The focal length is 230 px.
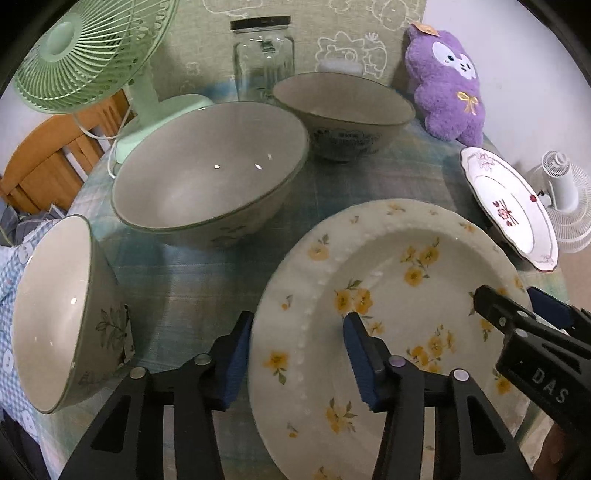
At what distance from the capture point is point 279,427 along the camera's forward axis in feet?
0.264

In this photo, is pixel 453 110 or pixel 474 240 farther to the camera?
pixel 453 110

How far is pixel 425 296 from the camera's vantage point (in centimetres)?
13.5

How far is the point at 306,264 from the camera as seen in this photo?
4.70 inches

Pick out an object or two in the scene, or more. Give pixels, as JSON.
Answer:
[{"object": "wooden chair", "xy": [41, 166]}, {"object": "green fan", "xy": [81, 48]}, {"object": "glass jar", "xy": [264, 55]}]

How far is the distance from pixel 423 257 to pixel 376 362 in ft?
0.321

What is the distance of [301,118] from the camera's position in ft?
0.455

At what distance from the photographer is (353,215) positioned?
0.443 ft

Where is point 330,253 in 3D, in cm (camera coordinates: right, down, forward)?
(1.8, -0.2, 12.4)

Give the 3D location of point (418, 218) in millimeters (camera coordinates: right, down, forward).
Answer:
(82, -26, 138)

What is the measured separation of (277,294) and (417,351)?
9.5 cm

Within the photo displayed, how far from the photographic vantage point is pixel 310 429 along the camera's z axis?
0.081 metres

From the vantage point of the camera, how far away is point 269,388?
8.9 centimetres

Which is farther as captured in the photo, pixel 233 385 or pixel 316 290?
pixel 316 290

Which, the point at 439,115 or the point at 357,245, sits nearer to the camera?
the point at 357,245

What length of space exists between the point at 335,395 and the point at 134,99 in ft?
1.256

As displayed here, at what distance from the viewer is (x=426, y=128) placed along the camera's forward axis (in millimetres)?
252

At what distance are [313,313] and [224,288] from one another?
0.225 ft
